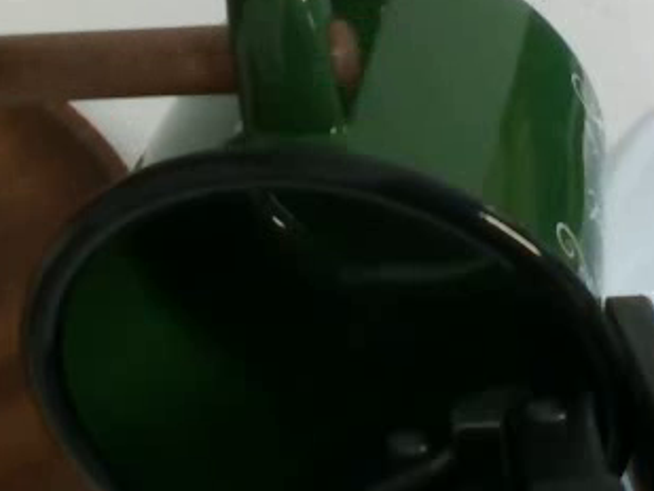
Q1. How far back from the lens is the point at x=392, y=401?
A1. 22.5 centimetres from the camera.

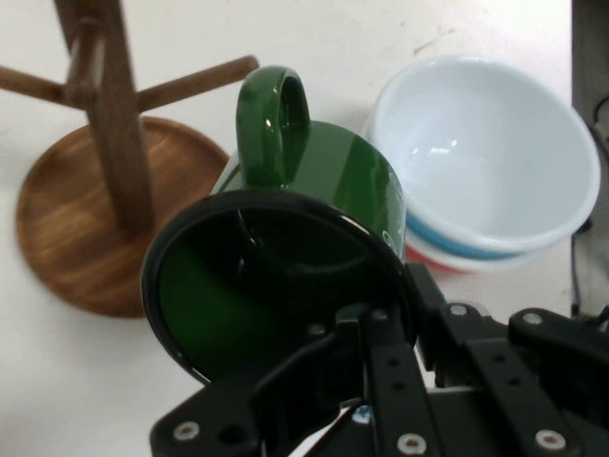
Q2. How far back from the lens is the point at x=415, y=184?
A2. 41.4 centimetres from the camera.

